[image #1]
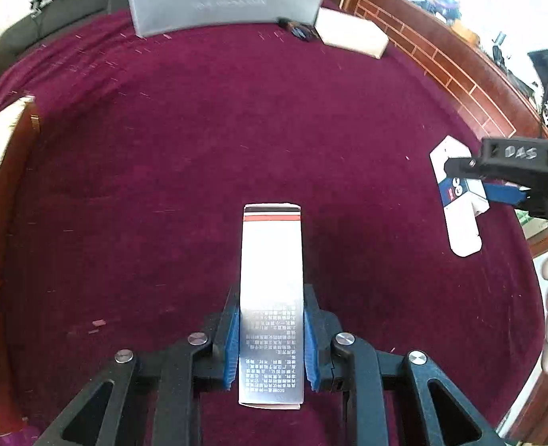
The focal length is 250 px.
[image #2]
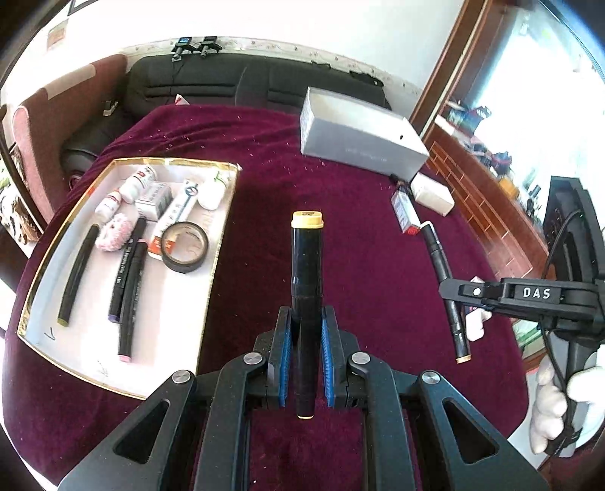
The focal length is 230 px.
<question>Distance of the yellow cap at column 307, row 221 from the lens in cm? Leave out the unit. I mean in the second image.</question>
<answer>9.5</answer>
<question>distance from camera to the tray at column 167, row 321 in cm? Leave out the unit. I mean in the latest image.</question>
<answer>20.1</answer>
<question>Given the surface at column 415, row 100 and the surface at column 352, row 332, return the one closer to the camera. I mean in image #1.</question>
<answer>surface at column 352, row 332</answer>
